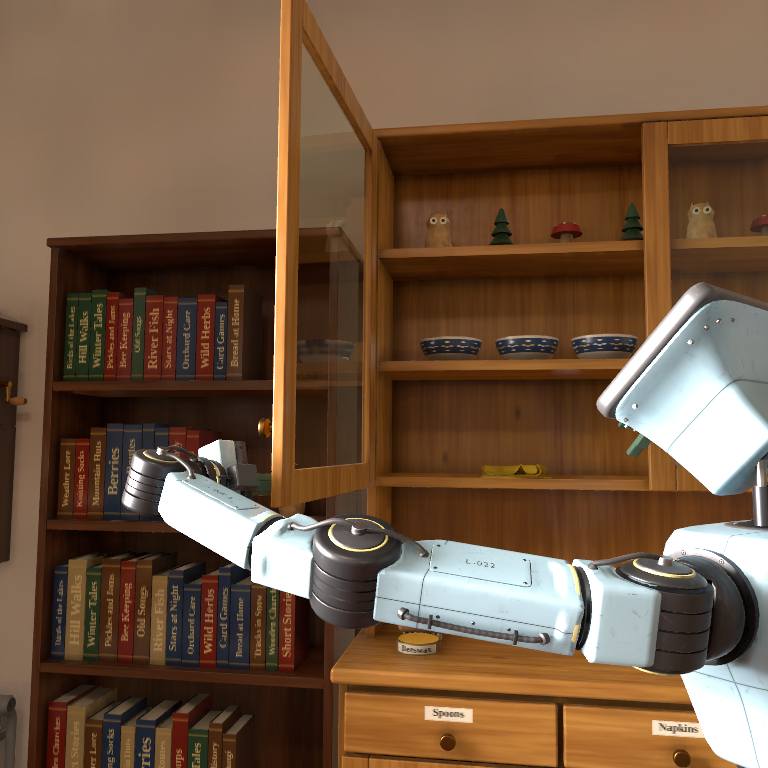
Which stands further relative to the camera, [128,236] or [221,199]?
[221,199]

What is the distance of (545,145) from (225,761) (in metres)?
1.548

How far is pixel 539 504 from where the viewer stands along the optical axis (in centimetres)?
174.9

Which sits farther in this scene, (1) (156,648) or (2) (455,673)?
(1) (156,648)

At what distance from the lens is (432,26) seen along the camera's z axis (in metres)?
1.919

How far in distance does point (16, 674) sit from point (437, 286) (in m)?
1.504

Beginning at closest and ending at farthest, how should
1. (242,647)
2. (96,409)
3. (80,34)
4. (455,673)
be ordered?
(455,673) < (242,647) < (96,409) < (80,34)

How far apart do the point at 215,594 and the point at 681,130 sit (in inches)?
55.72

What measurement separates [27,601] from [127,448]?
2.003ft

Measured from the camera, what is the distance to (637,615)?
2.372 ft

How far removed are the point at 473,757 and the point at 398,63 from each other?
1629 millimetres

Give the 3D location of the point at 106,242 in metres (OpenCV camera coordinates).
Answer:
(-0.648, -0.331, 1.718)

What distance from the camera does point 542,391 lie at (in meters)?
1.770

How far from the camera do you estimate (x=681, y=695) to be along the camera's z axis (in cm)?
124.6

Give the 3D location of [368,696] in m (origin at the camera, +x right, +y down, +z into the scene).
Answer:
(-0.028, 0.567, 1.334)

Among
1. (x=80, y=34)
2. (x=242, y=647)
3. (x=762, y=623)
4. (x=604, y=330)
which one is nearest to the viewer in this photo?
(x=762, y=623)

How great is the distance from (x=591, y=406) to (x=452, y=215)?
0.582 metres

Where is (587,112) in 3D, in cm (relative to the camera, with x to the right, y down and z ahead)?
(50.9, -67.9, 183.8)

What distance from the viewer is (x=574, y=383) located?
5.775 ft

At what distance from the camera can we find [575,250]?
156.0 centimetres

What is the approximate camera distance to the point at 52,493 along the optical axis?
5.635 ft

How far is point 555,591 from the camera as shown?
2.425 feet

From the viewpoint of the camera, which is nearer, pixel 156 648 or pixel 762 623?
pixel 762 623
